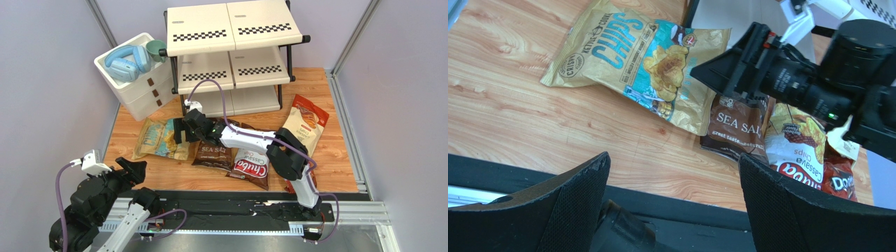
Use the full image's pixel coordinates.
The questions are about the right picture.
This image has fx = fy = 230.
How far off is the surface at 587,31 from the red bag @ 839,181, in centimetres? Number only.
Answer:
64.0
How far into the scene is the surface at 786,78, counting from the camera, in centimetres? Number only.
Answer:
30.0
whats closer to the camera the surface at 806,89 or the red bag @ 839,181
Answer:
surface at 806,89
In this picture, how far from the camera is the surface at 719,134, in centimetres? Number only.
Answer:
45.8
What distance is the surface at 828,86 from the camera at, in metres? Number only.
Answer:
0.277
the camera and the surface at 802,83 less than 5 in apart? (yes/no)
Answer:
No.
